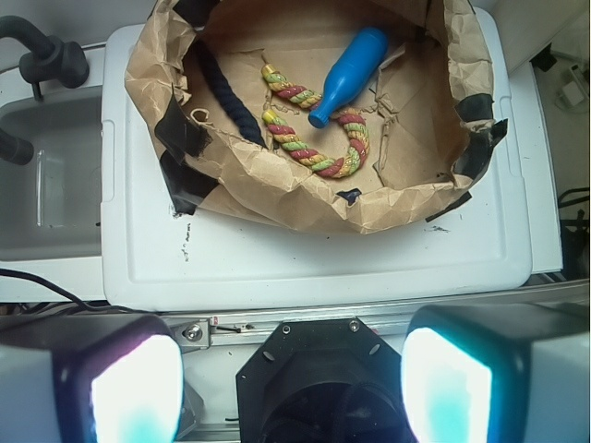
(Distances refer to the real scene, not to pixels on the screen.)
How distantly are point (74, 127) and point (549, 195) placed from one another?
51.3 cm

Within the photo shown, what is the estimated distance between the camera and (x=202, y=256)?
0.291m

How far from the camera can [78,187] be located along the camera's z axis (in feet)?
1.041

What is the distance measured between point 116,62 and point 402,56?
291 mm

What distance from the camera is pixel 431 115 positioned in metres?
0.287

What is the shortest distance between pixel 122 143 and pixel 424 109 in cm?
30.0

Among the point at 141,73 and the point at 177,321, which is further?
the point at 177,321

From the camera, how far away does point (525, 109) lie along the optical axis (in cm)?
29.8

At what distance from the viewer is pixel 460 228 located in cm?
29.0

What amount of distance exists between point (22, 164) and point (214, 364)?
0.306 m

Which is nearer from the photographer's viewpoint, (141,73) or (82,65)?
(141,73)

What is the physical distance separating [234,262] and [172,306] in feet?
0.239

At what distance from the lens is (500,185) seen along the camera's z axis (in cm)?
29.3

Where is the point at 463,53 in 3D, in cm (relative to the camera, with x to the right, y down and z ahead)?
(12.7, -12.1, 20.1)

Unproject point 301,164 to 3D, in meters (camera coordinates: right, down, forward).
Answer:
(0.020, -0.058, 0.290)

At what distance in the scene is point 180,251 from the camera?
291mm

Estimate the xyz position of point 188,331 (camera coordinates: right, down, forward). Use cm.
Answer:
(-8.6, 10.0, 28.4)

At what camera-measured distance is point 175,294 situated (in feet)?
0.946

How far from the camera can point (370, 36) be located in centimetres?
27.1

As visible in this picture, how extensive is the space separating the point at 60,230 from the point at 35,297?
0.076 metres
